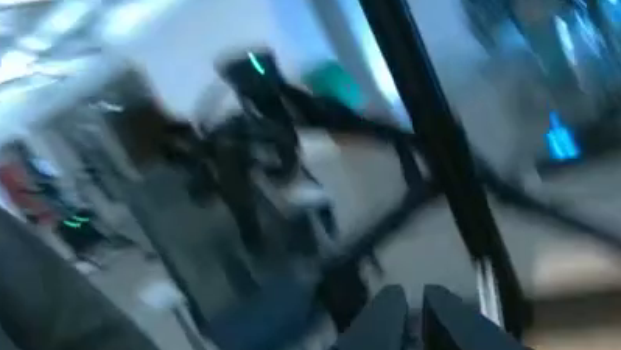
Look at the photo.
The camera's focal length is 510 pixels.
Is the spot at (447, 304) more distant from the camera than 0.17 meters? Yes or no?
No
